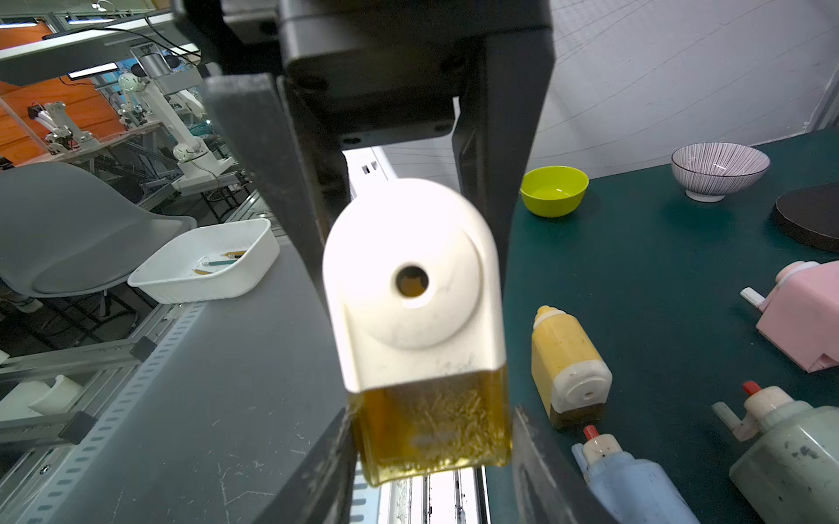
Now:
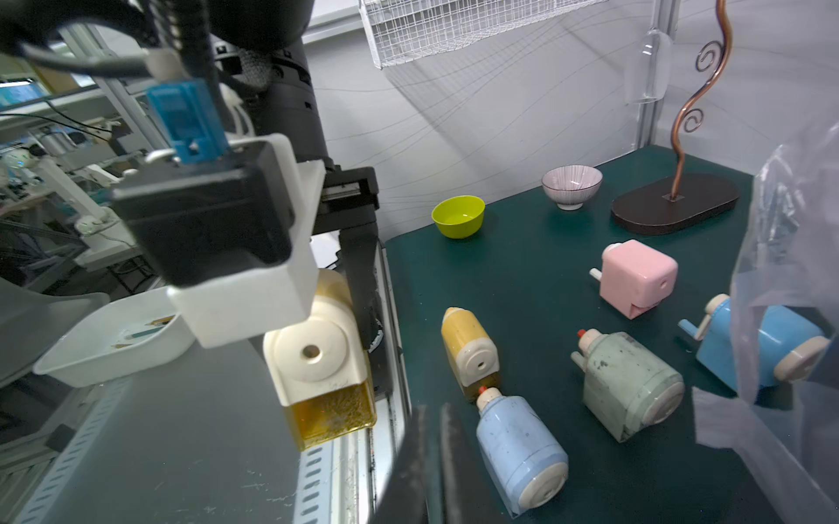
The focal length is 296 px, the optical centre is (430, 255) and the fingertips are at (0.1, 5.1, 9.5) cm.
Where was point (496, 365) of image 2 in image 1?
[605, 397]
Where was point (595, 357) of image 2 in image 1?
[790, 436]
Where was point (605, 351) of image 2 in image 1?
[814, 434]
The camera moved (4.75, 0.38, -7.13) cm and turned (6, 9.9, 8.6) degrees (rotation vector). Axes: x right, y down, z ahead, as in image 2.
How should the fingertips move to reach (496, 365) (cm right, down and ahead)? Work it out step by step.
Match in image 1: (605, 397)
Lens distortion: small
With the camera's turn undone = (605, 397) rotated by (-6, -9.9, -8.6) degrees = (569, 399)
Parallax in x = 569 - 496 = 73 px
Pixels from centre = 569 - 430 = 139 px
Depth = (focal length × move right - pixels from centre × move ahead) / parallax = (296 × 4.75 - 139 × (-7.13)) / 73 = (1406 - (-991.07)) / 73 = 2397.07 / 73 = 32.8 cm
Right of the camera ≈ 7.4 cm
Down from the camera ≈ 11.5 cm
Offset = (right, down, depth) - fingertips = (7.4, 11.5, 32.8) - (0.1, 5.1, 9.5) = (7.3, 6.4, 23.3) cm
Is that point where the fingertips would close? no
